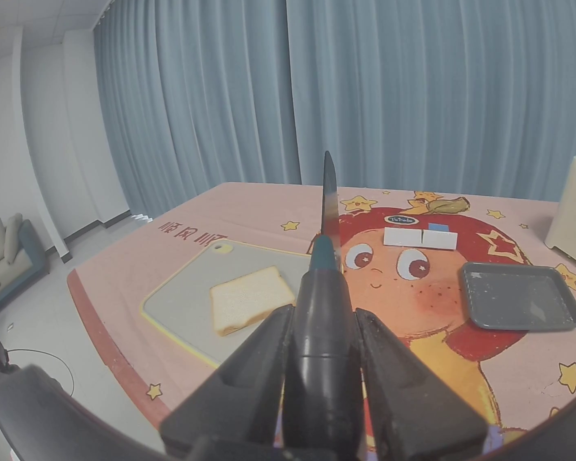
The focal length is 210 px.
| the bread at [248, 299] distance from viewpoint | 256 mm. |
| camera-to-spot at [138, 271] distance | 368 mm. |
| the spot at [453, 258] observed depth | 253 mm. |
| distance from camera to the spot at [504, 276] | 184 mm. |
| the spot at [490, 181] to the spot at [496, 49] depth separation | 291 mm. |
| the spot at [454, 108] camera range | 619 mm. |
